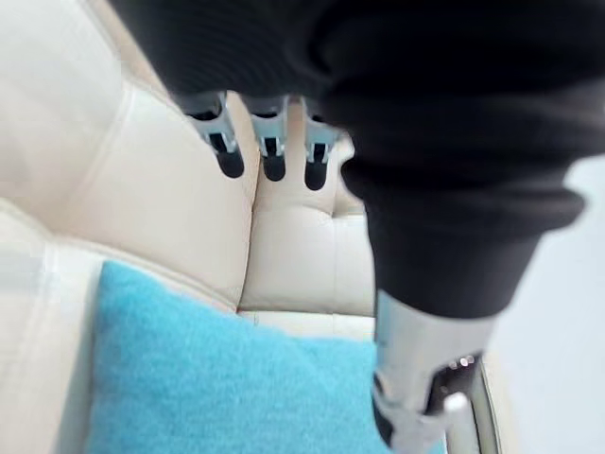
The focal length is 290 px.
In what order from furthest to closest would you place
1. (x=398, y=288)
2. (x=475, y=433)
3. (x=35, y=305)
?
(x=475, y=433) > (x=35, y=305) > (x=398, y=288)

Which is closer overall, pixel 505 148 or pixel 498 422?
pixel 505 148

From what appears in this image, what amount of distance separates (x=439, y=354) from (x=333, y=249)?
0.474 metres

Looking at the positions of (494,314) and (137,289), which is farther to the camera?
(137,289)

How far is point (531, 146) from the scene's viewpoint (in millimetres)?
41

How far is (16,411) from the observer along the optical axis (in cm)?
15.7

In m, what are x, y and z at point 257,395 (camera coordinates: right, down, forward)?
(-0.036, 0.111, 0.198)

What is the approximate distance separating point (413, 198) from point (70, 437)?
25.5 centimetres

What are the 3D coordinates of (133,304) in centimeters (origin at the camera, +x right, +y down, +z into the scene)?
(-12.9, 5.0, 21.0)

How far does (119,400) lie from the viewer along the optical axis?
18.1cm

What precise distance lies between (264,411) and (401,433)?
0.161 metres

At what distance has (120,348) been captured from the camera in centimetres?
19.3

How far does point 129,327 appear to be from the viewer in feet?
0.655

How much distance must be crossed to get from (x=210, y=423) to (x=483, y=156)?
21.3 cm

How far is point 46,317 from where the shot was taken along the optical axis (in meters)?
0.179

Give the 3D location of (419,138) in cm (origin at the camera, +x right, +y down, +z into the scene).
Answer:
(1.7, -1.5, 4.4)

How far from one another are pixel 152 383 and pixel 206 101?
178mm

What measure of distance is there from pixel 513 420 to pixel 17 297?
565 mm

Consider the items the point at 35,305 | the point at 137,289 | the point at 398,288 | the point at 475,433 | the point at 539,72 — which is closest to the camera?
the point at 539,72

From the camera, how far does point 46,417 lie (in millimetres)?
170

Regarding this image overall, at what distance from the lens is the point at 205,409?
0.610 feet

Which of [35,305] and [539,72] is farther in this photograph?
[35,305]

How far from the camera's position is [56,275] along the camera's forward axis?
0.190 meters
